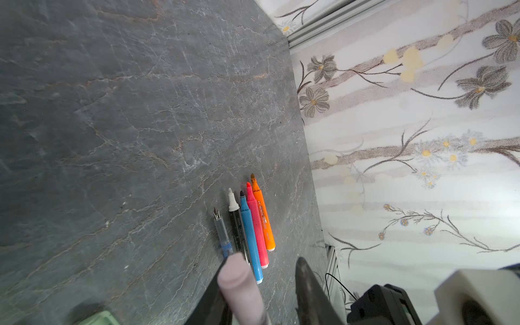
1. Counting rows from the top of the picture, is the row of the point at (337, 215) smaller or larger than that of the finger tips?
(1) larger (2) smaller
2
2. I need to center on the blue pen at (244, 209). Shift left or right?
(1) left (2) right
1
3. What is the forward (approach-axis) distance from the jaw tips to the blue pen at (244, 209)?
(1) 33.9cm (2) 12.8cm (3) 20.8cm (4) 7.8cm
2
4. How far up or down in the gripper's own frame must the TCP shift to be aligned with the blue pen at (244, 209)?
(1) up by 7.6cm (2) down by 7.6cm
2
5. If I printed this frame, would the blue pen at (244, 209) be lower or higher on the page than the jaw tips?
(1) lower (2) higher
2
